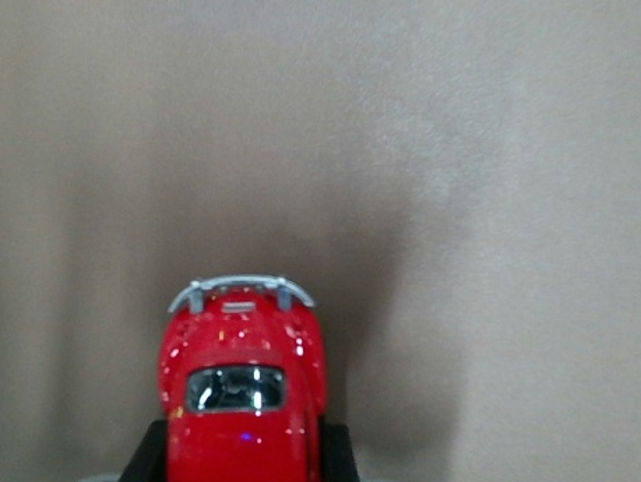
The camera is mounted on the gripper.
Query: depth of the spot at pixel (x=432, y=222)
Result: About 0.151 m
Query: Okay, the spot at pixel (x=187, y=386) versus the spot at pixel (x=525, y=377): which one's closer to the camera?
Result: The spot at pixel (x=187, y=386)
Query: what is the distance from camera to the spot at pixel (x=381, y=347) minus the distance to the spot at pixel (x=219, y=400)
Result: About 0.031 m
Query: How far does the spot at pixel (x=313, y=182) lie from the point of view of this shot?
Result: About 0.151 m
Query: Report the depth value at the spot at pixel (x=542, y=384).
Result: About 0.155 m
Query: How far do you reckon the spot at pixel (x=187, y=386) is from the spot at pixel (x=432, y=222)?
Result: About 0.078 m
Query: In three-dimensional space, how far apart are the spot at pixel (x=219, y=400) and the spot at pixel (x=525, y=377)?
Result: About 0.087 m
